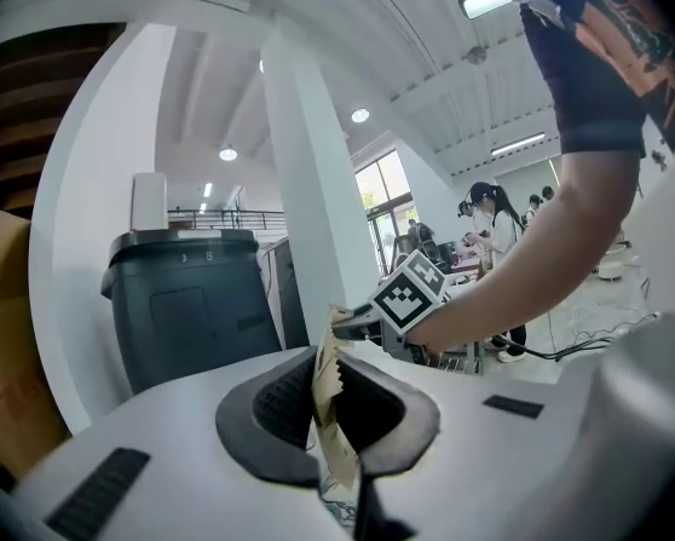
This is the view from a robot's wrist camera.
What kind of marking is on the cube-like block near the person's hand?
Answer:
It has black-and-white square patterns like a fiducial marker.
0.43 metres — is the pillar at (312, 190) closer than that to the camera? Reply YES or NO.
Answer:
NO
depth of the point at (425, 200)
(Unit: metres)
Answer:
4.89 metres
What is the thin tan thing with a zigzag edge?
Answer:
a paper packet
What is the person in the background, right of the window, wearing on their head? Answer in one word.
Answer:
Cap
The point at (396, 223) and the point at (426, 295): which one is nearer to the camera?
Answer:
the point at (426, 295)
